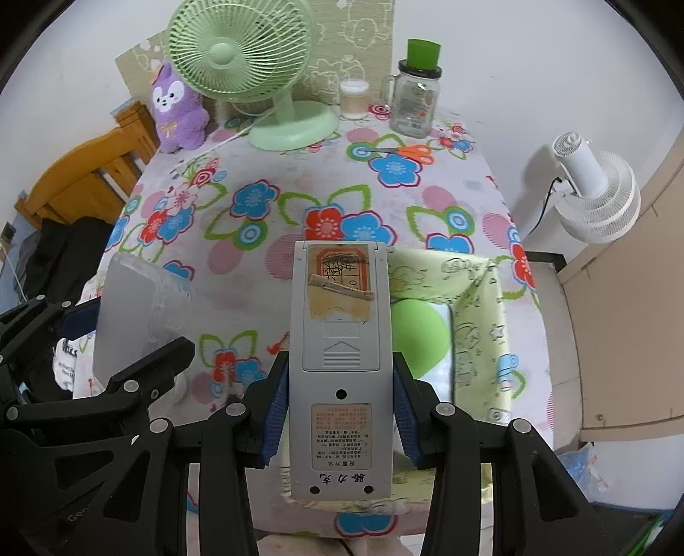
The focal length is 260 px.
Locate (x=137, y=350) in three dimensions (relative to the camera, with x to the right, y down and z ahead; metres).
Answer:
(-0.099, 0.028, 0.098)

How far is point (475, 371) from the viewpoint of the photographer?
19.5 cm

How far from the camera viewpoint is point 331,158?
0.389 metres

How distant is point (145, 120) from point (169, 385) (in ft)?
2.189

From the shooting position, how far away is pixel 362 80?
1.272ft

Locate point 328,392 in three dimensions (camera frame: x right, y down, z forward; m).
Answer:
(-0.005, 0.041, 0.102)

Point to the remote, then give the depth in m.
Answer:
(339, 364), 0.106 m

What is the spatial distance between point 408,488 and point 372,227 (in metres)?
0.291

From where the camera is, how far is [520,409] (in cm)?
22.9

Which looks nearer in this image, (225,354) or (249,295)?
(225,354)

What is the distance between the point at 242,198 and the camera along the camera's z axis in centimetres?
36.5

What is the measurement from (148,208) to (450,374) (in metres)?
0.546

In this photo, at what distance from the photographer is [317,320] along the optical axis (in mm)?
111

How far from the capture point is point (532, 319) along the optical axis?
0.271 metres

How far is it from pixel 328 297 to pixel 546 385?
1.013ft

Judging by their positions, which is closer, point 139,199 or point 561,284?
point 139,199

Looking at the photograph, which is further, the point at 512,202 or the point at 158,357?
the point at 512,202

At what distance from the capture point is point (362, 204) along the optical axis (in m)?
0.346
